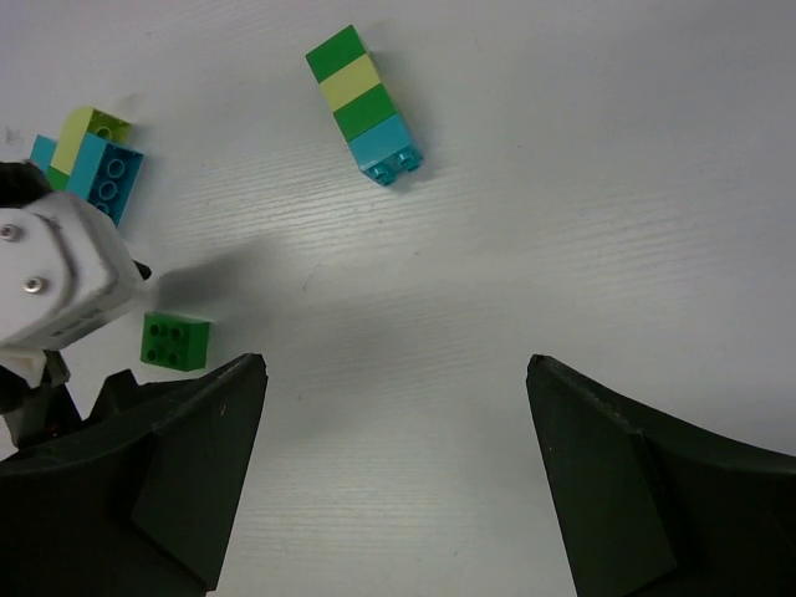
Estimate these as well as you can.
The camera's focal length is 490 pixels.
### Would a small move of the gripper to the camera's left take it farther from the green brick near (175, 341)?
no

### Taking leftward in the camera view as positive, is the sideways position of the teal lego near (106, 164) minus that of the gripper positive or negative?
positive

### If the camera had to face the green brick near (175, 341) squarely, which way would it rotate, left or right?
left

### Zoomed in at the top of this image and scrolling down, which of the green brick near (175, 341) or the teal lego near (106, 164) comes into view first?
the teal lego

